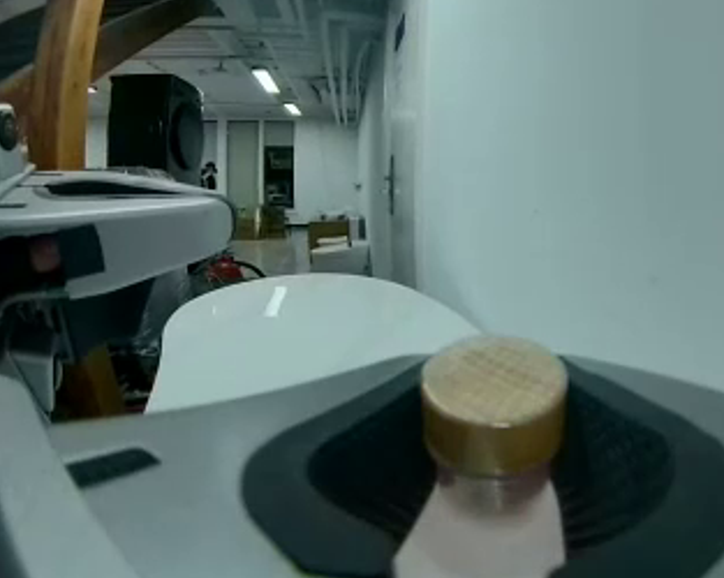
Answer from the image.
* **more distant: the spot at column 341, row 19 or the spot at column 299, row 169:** The spot at column 299, row 169
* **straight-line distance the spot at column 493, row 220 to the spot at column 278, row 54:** 2.77 metres
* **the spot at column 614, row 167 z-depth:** 0.20 metres
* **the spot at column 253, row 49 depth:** 2.51 metres
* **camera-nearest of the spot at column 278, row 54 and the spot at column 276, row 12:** The spot at column 276, row 12
